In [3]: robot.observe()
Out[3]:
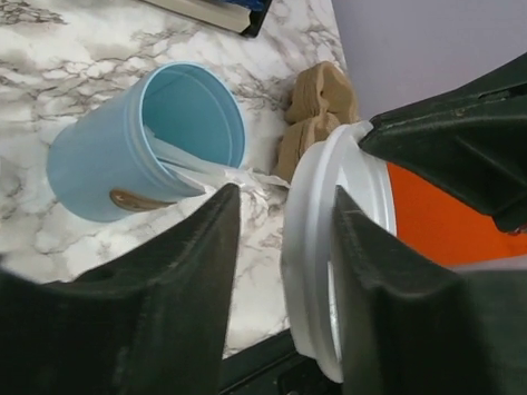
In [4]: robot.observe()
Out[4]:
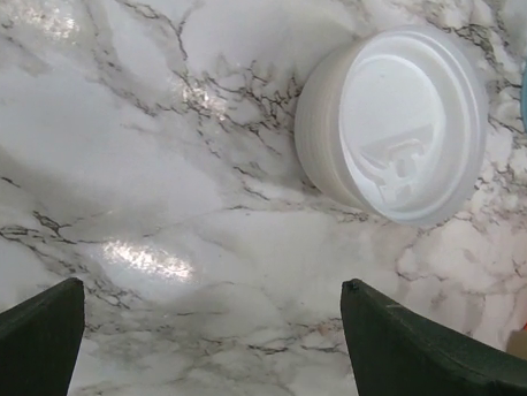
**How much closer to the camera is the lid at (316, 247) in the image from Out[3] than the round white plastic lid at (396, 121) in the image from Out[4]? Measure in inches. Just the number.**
3.6

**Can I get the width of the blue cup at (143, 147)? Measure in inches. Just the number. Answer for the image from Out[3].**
3.7

